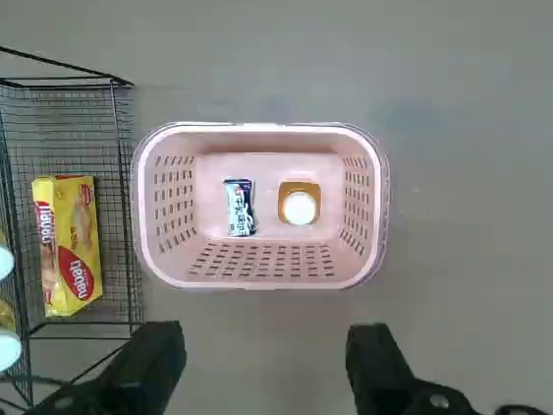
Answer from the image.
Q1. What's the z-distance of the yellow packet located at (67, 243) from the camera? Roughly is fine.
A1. Roughly 56 cm.

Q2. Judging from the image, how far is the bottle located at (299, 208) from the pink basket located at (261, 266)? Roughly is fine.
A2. Roughly 12 cm.

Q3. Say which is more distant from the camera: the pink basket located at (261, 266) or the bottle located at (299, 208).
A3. The pink basket.

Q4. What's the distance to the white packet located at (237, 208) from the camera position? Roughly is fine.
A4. Roughly 60 cm.

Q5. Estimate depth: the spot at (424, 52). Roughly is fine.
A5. Roughly 57 cm.

